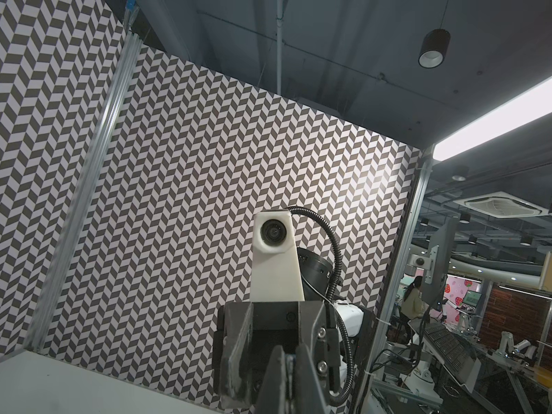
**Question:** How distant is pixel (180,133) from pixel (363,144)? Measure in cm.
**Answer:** 60.3

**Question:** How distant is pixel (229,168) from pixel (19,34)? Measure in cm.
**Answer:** 49.2

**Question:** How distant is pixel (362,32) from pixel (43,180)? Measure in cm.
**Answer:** 293.7

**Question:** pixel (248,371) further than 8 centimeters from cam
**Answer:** yes

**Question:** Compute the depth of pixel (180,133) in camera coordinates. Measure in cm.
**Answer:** 78.0

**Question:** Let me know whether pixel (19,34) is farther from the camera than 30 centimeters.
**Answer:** yes

